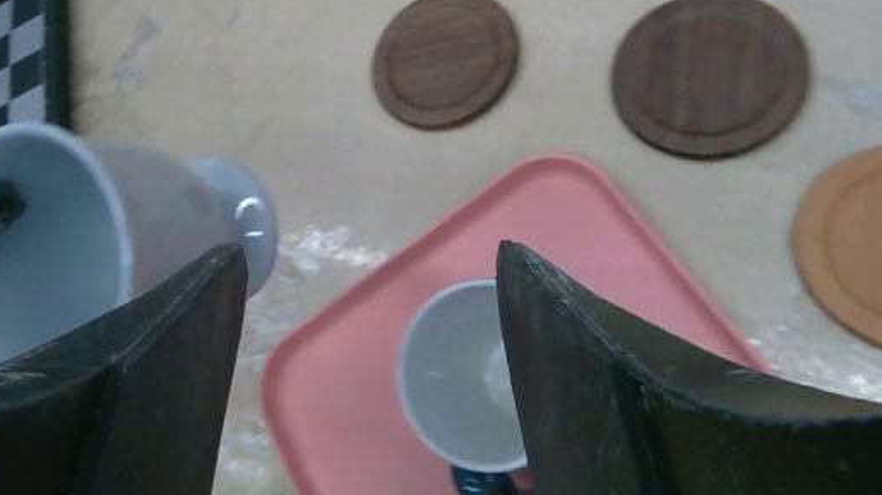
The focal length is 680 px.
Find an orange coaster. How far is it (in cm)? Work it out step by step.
Pixel: (850, 235)
Edge pixels: (851, 156), (851, 328)
Size in the image = 328 - 156 = 172 px
True size ≈ 7.5 cm
Distance = focal length × true size / size in the image = 680 × 7.5 / 172 = 29.7 cm
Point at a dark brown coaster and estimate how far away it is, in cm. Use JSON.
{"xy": [709, 72], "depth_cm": 33.0}
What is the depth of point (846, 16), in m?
0.32
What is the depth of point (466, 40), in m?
0.39
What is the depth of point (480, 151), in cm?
37.4
